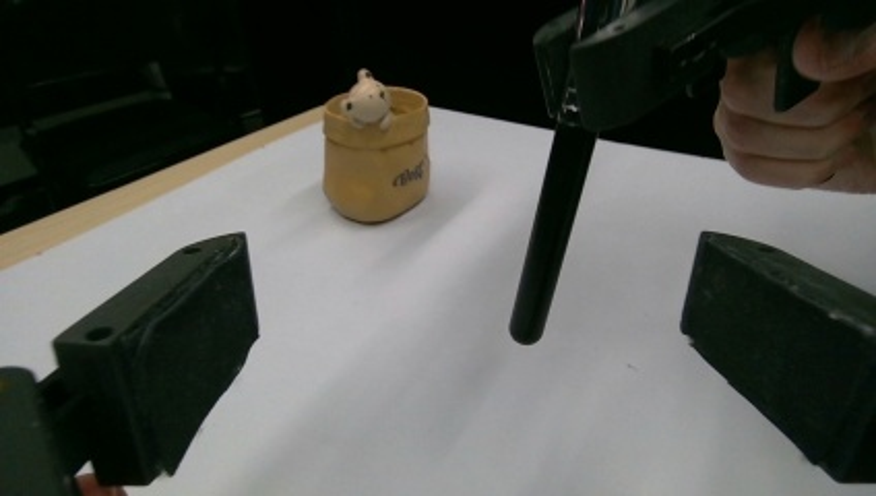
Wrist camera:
(1) For my lab report, what is the width of the small tan pouch near (374, 156)? Give it in cm. Digits only.
Solution: 7.4
(2) At what distance from the camera does the small tan pouch near (374, 156) appear? Give it in cm. Digits only.
Solution: 30.5
